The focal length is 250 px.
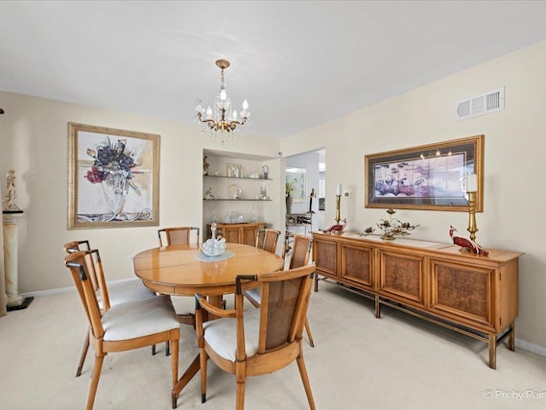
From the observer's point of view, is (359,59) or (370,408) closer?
(370,408)

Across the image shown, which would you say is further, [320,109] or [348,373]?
[320,109]

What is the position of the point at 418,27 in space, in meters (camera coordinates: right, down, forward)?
(1.14, -1.39, 2.03)

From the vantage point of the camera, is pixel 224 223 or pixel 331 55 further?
pixel 224 223

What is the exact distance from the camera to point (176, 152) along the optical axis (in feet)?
14.1

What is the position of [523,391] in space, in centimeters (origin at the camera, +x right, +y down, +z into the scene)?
(172, 128, 180)

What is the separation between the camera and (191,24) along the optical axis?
1.96 metres

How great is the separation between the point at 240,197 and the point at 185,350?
3584mm

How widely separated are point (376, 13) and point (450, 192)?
1934 mm

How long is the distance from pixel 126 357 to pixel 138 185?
2.61 metres

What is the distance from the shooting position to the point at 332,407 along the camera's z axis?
161cm

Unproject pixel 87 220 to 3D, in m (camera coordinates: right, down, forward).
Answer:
(-2.70, 0.22, 3.63)

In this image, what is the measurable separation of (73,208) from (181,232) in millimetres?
1615

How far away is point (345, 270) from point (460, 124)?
6.74 feet

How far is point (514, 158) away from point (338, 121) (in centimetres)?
230

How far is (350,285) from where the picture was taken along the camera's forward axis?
10.5ft

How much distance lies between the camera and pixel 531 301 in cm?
229

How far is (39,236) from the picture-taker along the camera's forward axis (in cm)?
334

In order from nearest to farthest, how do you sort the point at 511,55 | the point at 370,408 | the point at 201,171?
the point at 370,408, the point at 511,55, the point at 201,171

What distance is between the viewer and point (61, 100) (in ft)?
11.2

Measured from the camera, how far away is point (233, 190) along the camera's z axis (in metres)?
5.48

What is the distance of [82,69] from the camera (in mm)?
2617

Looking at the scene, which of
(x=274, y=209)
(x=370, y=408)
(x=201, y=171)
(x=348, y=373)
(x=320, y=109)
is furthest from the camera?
(x=274, y=209)
